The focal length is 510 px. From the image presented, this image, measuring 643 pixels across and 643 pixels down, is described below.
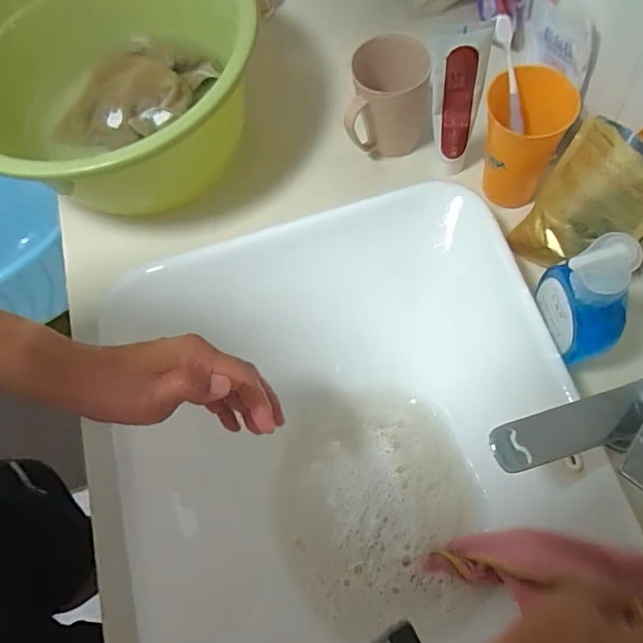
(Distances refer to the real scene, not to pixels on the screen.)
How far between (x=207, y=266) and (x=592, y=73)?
444mm

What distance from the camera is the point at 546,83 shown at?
48.3 centimetres

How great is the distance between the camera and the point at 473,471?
496 millimetres

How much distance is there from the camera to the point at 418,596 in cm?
46.7

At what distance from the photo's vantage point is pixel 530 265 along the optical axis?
1.773ft

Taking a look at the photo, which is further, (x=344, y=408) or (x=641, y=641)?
(x=344, y=408)

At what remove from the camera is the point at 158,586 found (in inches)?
16.45

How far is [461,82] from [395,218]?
140mm

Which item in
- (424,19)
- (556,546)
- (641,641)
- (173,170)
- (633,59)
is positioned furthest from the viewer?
(424,19)

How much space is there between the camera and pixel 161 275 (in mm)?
566

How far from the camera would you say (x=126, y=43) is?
0.692m

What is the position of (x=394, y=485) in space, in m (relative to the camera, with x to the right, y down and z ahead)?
(0.076, 0.171, 0.512)

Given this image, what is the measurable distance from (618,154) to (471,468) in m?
0.320

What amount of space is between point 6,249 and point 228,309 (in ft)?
2.187

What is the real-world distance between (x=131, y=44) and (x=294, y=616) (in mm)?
678

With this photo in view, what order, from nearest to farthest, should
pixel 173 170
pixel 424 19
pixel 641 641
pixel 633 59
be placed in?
1. pixel 641 641
2. pixel 633 59
3. pixel 173 170
4. pixel 424 19

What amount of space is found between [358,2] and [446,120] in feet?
1.031

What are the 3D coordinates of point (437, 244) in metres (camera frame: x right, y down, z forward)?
(0.120, -0.077, 0.520)

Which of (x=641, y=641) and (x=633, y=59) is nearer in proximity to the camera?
(x=641, y=641)

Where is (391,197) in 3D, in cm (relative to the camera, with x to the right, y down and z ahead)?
(7.4, -12.4, 52.8)

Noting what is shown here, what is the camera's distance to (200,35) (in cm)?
66.5

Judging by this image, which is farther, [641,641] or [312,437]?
[312,437]

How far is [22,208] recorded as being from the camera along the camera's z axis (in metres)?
1.005
